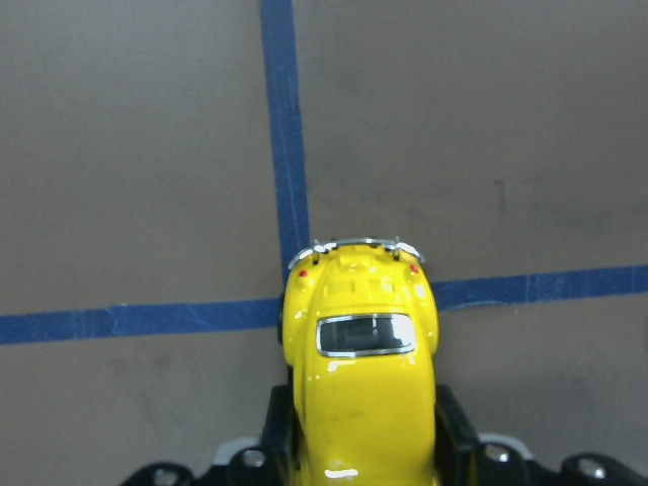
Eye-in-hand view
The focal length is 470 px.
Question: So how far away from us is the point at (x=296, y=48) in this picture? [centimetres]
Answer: 14.7 centimeters

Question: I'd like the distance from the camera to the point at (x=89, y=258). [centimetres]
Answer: 15.4 centimeters

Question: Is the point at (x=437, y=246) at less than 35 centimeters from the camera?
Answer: yep

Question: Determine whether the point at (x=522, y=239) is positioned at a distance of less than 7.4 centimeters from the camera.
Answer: nope

